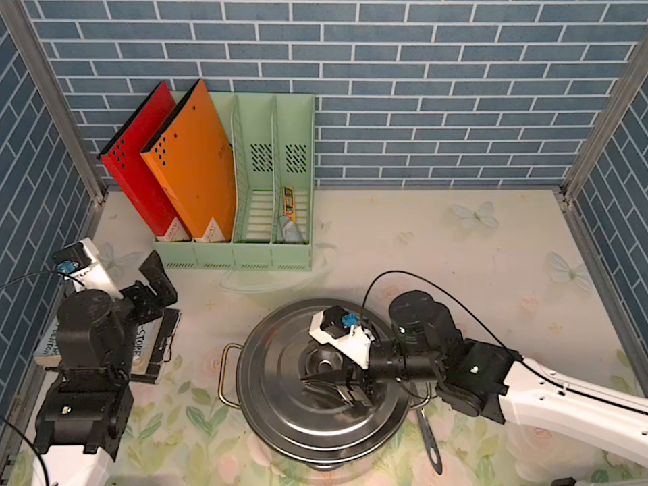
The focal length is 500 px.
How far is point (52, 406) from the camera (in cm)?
52.1
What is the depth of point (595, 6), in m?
0.927
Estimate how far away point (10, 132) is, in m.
0.919
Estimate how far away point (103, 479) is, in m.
0.505
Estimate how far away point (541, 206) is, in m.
1.228
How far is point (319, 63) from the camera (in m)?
1.003
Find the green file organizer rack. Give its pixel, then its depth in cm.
(274, 203), 116.3 cm
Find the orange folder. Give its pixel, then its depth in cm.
(188, 159), 91.7 cm
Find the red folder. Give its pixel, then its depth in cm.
(123, 158), 88.7 cm
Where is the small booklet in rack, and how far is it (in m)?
(291, 233), 1.119 m
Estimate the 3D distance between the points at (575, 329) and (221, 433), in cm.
71.2
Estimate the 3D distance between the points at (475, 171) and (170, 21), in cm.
77.4
